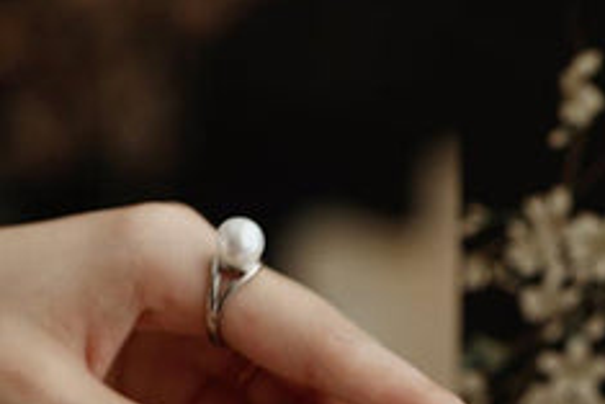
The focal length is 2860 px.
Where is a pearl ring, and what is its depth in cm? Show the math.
Pixel: (230, 268)
Opposite edges: (209, 338), (248, 220)
Apparent span = sqrt((248 - 209)^2 + (338 - 220)^2) = 124 px
Actual span ≈ 3.1 cm
Depth = focal length * actual span / apparent span = 2860 * 3.1 / 124 = 71.5 cm
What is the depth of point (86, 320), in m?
0.729
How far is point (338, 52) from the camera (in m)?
1.065
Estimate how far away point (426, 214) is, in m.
1.089
